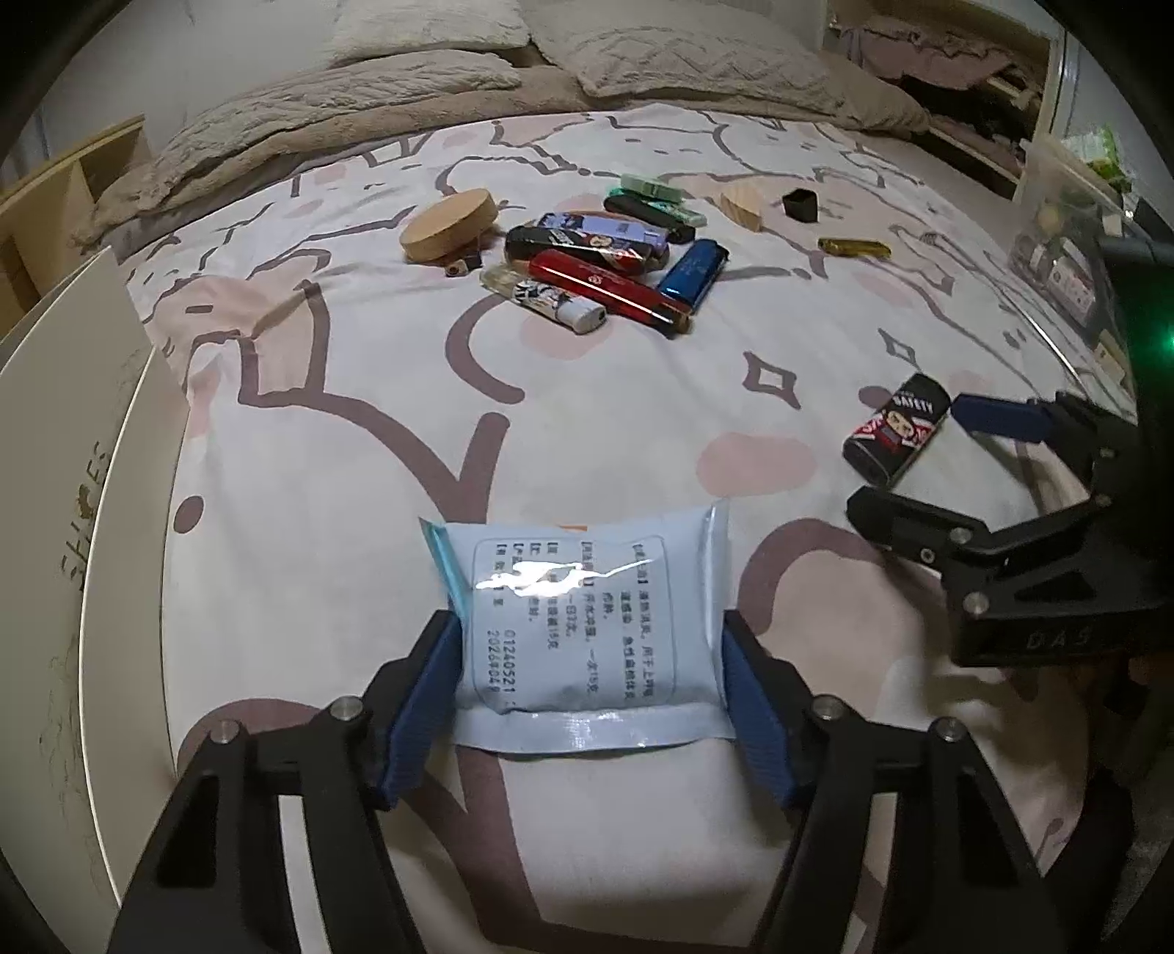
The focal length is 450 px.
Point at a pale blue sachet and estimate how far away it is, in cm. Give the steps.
Location: (580, 624)
Edges: (461, 639), (723, 622)
Span in the image = sqrt((723 - 461)**2 + (639 - 622)**2) = 263 px
Physical span ~ 6.6 cm
Depth = focal length * physical span / span in the image = 450 * 6.6 / 263 = 11.3 cm
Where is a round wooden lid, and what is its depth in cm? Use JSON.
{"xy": [450, 224], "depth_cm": 22.2}
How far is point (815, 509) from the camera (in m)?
0.139
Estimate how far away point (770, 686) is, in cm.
8.1
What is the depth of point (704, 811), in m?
0.092
